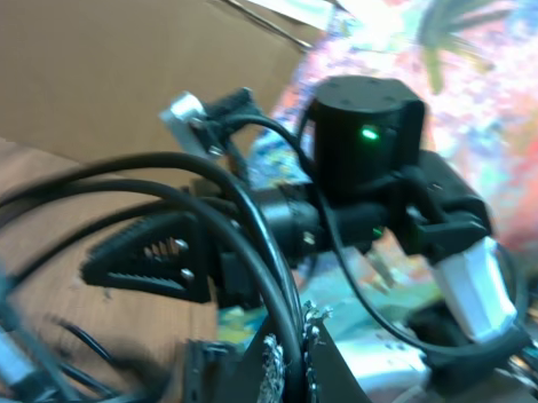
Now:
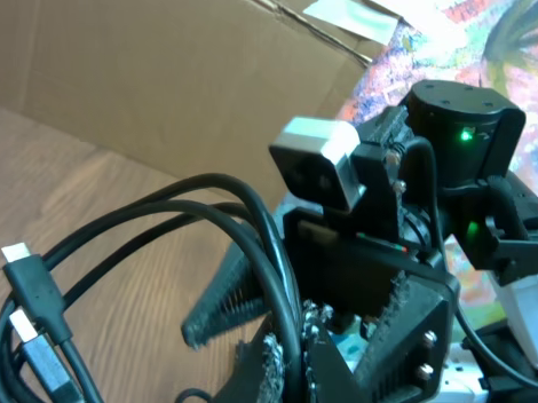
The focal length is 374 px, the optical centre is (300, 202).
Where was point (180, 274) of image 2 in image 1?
hidden
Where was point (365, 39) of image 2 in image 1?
[301, 23]
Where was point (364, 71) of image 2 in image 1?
[302, 57]
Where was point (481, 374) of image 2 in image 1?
[422, 353]
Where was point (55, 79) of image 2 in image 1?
out of view
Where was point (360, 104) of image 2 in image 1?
[299, 90]
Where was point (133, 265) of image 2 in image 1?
[65, 269]
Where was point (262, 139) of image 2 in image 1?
hidden
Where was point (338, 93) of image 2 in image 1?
[276, 79]
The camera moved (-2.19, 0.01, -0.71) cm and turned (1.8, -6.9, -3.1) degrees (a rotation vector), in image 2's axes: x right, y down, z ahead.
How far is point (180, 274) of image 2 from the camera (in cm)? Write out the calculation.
In image 1: hidden, so can't triangulate
Depth ~ 67.0 cm
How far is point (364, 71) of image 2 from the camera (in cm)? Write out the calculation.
In image 1: (302, 57)
Lens distortion: small
With the camera's turn undone = (302, 57) rotated by (-1.8, 6.9, 3.1) degrees = (355, 71)
Parallax in x = 355 - 364 = -9 px, too small to triangulate
Depth ~ 77.1 cm
